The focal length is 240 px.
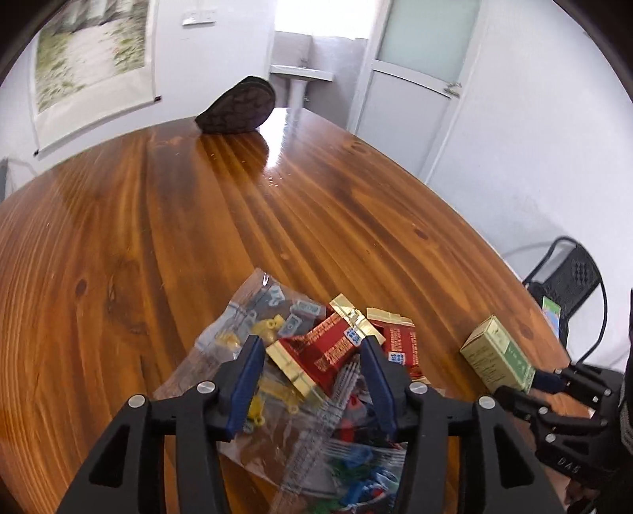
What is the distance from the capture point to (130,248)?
17.2cm

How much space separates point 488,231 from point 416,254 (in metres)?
1.399

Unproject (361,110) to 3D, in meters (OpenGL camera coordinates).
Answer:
(0.395, 1.299, -1.553)

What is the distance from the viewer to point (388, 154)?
155.3cm

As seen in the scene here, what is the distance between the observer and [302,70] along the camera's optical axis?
156.6cm

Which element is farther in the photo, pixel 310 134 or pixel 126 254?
pixel 310 134

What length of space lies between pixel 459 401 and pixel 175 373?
5.73 inches

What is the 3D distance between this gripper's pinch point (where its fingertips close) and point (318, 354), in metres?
0.009

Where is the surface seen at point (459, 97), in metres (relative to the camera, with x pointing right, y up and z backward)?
(0.866, 1.045, -0.927)

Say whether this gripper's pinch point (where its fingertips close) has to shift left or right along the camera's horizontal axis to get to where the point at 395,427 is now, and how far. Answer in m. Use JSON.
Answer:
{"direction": "right", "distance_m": 0.026}

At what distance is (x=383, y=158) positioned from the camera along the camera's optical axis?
37.8 cm

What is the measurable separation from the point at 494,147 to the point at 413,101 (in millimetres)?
614

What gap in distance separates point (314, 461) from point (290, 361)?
0.188 ft

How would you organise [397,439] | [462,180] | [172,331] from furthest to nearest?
[462,180] > [172,331] > [397,439]

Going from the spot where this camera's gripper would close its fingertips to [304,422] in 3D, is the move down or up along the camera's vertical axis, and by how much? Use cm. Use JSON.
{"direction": "down", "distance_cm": 4.3}

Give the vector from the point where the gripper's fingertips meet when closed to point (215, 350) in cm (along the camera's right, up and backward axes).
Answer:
(-5.7, -0.9, -0.1)

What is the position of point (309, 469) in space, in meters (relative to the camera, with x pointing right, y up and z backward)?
(-0.001, -0.100, -0.098)

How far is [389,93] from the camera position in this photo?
1.294 m

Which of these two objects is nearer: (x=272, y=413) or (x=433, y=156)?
(x=272, y=413)

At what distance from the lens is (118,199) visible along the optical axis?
0.208 m

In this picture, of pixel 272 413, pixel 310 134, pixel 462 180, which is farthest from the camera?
pixel 462 180

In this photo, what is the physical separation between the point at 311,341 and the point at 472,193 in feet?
5.021

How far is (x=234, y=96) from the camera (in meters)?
0.276

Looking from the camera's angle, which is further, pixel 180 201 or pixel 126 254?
pixel 180 201

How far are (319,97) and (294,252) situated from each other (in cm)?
237.5

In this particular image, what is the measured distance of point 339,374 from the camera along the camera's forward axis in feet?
0.418

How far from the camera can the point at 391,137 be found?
146.7 cm
